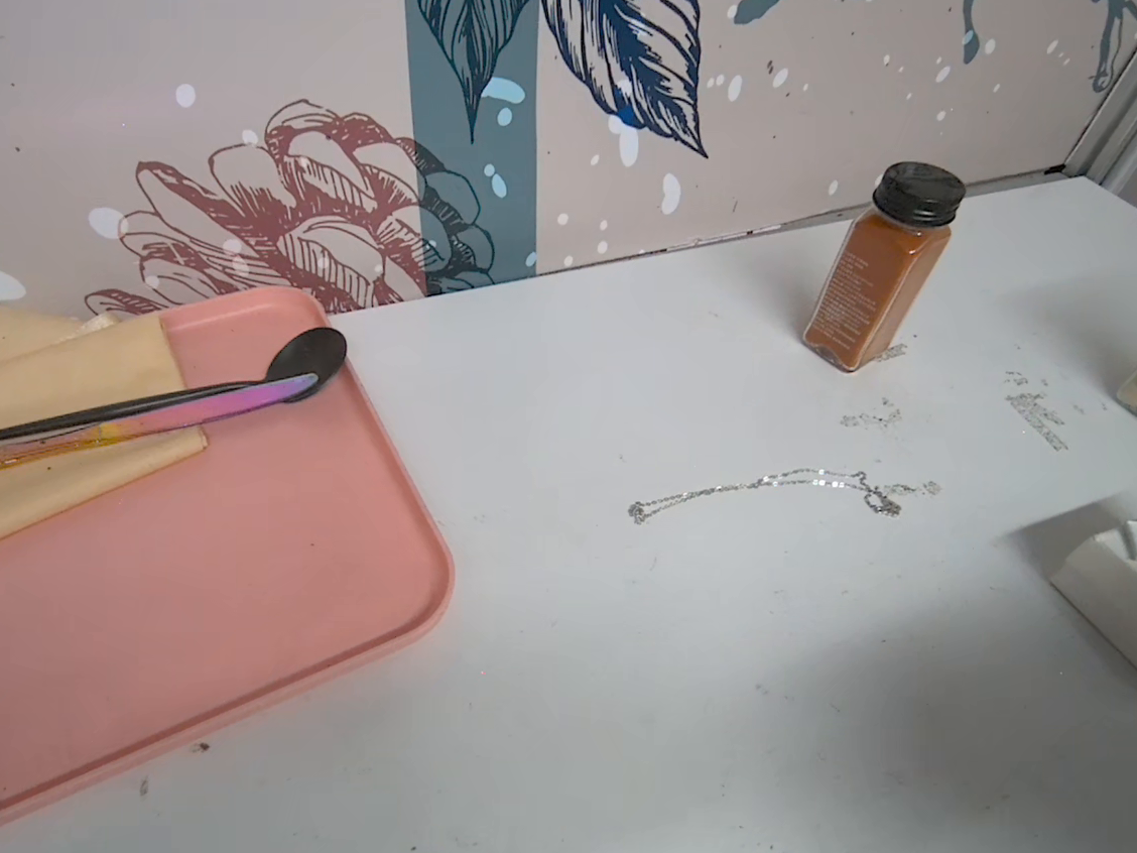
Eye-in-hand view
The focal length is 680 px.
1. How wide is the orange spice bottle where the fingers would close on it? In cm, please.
About 4.8 cm
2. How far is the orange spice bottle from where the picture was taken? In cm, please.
About 37.3 cm
